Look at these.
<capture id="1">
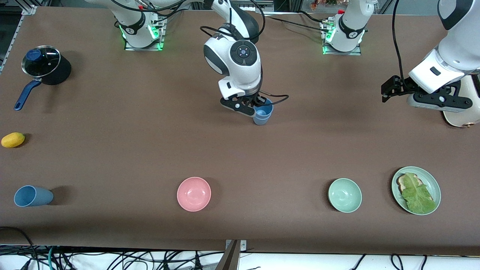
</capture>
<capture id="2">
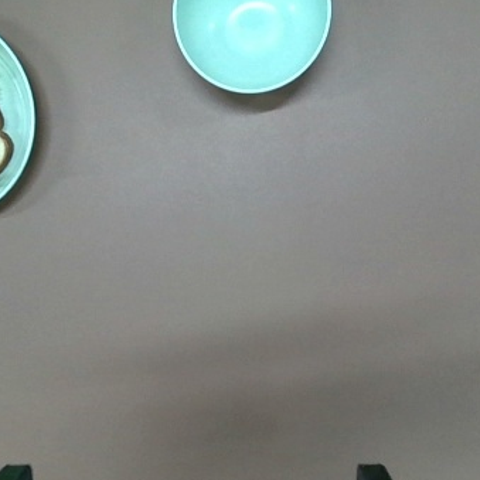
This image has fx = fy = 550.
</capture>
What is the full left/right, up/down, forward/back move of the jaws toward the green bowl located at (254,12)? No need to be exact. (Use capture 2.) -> The end effector reaches the green bowl located at (254,12) with its fingertips after moving 0.03 m to the right, 0.27 m up and 0.36 m forward.
